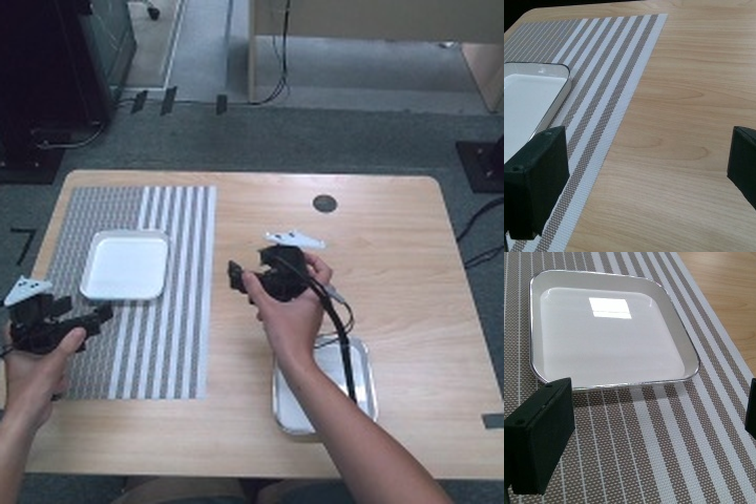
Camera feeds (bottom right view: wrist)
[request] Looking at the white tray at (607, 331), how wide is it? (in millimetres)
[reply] From the image, the width of the white tray at (607, 331) is estimated at 152 millimetres.
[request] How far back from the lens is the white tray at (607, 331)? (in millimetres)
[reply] The white tray at (607, 331) has a depth from the camera of 235 millimetres.
